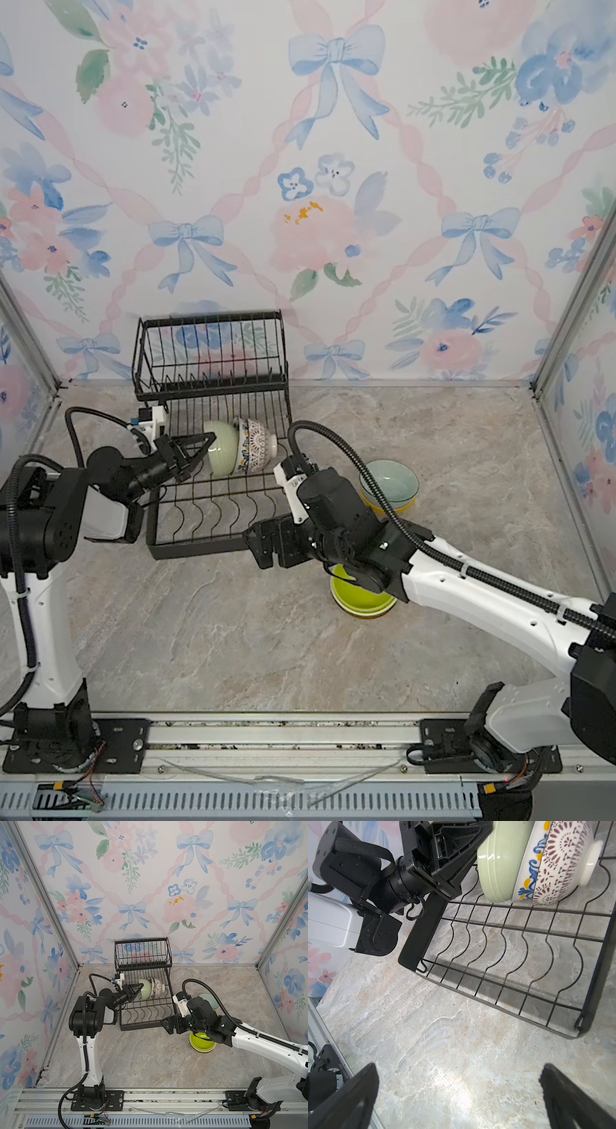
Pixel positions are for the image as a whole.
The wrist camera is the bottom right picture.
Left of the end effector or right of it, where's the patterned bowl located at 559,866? Right.
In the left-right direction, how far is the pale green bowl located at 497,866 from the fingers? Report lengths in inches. Right 1.8 in.
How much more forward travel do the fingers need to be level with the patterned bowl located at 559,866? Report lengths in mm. 186 mm.
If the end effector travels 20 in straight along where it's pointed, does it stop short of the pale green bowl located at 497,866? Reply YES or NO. NO.
